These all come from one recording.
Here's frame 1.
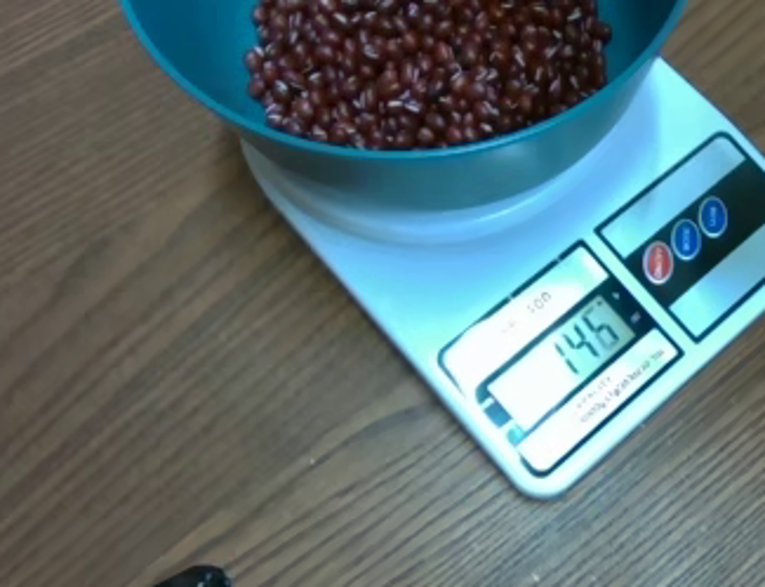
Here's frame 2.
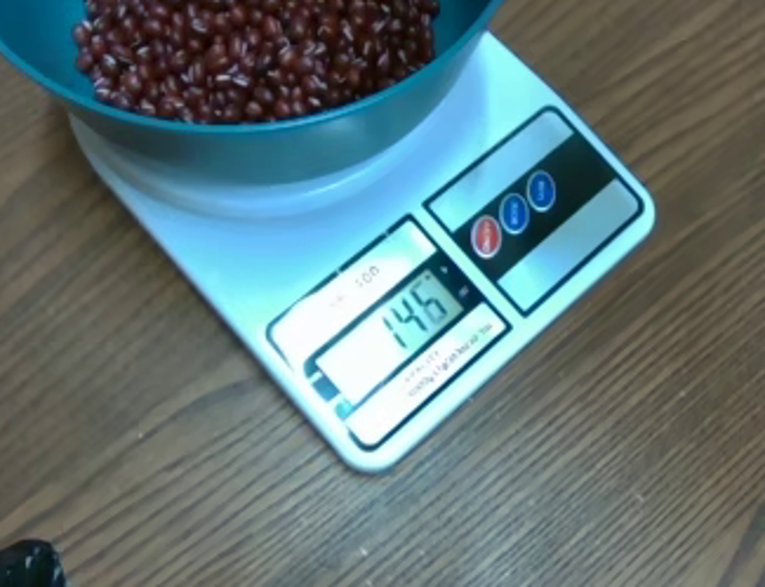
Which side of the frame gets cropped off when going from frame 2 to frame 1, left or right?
right
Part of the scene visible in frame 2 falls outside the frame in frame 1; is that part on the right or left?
right
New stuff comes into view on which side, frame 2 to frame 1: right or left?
left
